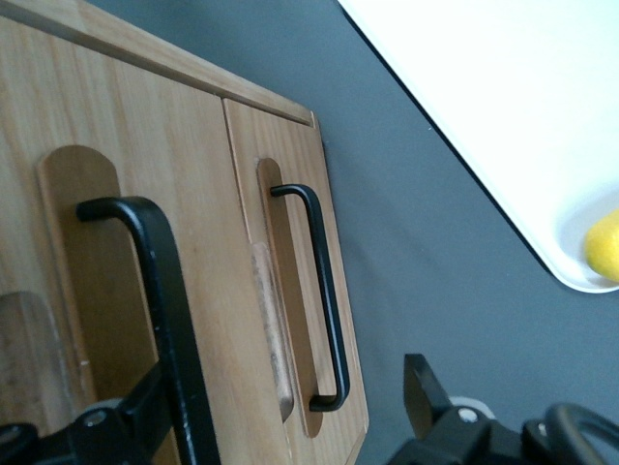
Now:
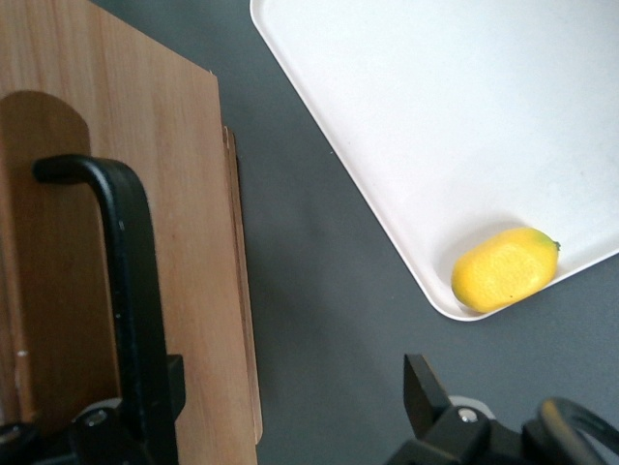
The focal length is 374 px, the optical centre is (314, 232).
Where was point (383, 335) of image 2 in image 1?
[500, 315]
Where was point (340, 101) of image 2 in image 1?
[438, 72]
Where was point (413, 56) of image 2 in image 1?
[521, 14]
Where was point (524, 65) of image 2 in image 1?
out of view
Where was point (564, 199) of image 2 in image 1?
out of view
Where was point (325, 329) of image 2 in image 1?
[433, 313]
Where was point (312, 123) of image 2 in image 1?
[406, 99]
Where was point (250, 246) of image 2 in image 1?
[343, 234]
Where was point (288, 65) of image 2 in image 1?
[375, 39]
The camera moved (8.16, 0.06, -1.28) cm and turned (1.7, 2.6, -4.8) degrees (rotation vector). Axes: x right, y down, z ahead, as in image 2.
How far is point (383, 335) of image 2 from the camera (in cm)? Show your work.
Match in image 1: (500, 315)
Lens distortion: small
Corrected for the turn = (500, 315) rotated by (-1.7, -2.6, 4.8) degrees = (473, 339)
Parallax in x = 473 - 383 = 90 px
Pixels from centre = 473 - 314 = 159 px
Depth = (focal length * move right - pixels from centre * move ahead) / parallax = (374 * 8.16 - 159 * (-1.28)) / 90 = (3051.84 - (-203.52)) / 90 = 3255.36 / 90 = 36.2 cm
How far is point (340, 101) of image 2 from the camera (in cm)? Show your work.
Match in image 1: (438, 72)
Lens distortion: small
Corrected for the turn = (438, 72) rotated by (-1.7, -2.6, 4.8) degrees = (430, 97)
Parallax in x = 430 - 340 = 90 px
Pixels from centre = 430 - 314 = 116 px
Depth = (focal length * move right - pixels from centre * move ahead) / parallax = (374 * 8.16 - 116 * (-1.28)) / 90 = (3051.84 - (-148.48)) / 90 = 3200.32 / 90 = 35.6 cm
